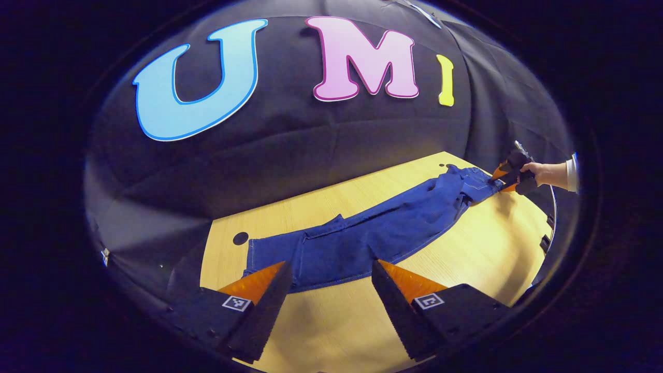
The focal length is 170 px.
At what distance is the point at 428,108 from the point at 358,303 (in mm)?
701

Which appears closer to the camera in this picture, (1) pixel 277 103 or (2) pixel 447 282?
(2) pixel 447 282

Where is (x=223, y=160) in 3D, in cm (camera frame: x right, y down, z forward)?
(-26.3, -8.1, 33.8)

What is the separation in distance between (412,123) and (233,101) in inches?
21.51

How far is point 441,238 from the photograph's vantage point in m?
0.315

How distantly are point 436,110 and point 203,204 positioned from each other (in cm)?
92.3

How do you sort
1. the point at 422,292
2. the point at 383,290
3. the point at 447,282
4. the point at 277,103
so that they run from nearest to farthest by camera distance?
the point at 422,292, the point at 383,290, the point at 447,282, the point at 277,103

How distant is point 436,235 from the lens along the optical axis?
321 mm

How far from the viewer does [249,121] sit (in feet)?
0.999

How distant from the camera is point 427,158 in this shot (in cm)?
67.5

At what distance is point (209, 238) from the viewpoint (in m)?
0.396

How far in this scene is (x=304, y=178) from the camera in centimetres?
48.5

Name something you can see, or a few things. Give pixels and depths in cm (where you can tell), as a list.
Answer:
- cuffs (279, 254): 34.3 cm
- wooden table (466, 254)
- black cloth wall (311, 145): 41.1 cm

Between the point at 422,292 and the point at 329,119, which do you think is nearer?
the point at 422,292

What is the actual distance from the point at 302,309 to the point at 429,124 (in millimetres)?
763

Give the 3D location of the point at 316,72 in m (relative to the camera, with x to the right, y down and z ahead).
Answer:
(-0.032, -0.294, 0.281)

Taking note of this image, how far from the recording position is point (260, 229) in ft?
1.376

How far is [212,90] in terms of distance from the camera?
0.213m
